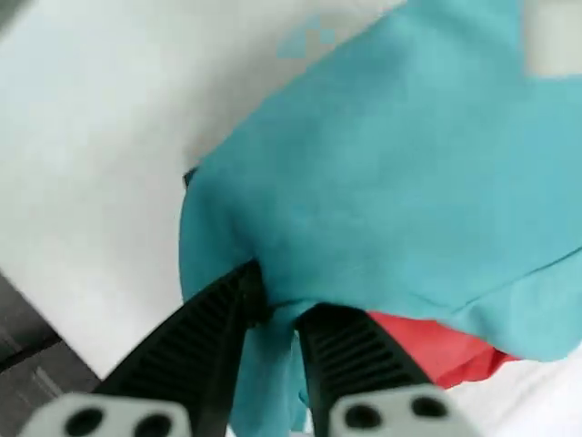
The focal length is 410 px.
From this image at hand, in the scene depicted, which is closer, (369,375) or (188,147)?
(369,375)

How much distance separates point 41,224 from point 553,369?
33.6 centimetres

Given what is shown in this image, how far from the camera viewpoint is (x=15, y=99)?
27.6 cm

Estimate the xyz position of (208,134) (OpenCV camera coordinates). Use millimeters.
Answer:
(-53, -54, 263)

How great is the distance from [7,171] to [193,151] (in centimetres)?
13.2

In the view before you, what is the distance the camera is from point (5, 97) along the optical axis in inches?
10.92

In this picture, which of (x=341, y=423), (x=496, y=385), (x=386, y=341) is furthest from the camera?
(x=496, y=385)

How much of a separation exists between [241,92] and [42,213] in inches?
6.23

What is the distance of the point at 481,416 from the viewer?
248mm

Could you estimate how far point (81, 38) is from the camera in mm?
268

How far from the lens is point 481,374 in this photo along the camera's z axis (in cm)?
21.5

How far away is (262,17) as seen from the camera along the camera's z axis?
0.835ft

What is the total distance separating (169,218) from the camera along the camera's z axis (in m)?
0.27

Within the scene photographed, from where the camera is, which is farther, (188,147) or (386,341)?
(188,147)

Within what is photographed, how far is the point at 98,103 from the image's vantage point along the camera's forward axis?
0.884 feet

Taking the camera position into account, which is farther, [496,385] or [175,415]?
[496,385]

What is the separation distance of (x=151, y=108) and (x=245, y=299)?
0.636 feet

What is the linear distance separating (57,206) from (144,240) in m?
0.07

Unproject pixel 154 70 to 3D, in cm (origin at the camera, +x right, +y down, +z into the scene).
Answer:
(-8.8, -9.5, 26.4)

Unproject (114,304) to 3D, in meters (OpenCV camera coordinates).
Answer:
(-0.119, 0.057, 0.277)

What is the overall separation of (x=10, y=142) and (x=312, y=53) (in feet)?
0.69

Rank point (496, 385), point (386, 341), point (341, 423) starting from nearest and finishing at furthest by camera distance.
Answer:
point (341, 423) → point (386, 341) → point (496, 385)

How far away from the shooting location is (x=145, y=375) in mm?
86
